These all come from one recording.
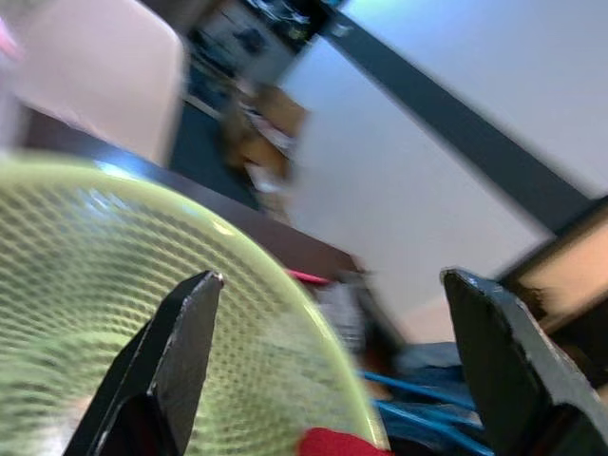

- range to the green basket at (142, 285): 11.6 in.
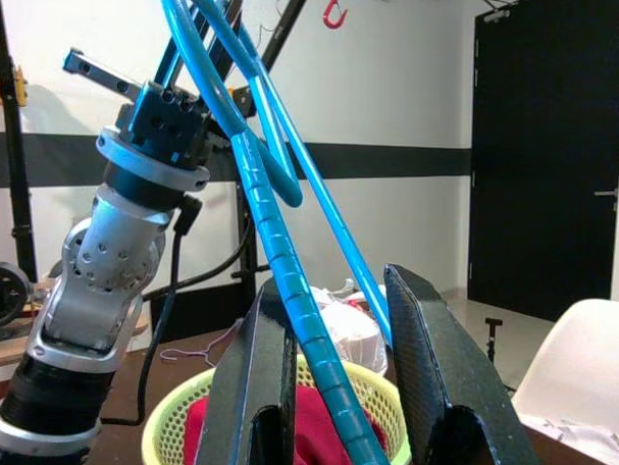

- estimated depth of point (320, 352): 3.1 in.
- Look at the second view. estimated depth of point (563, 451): 20.7 in.
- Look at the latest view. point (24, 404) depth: 9.6 in.
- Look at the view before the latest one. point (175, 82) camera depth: 37.5 in.
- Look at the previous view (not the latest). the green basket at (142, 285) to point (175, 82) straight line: 31.5 in.
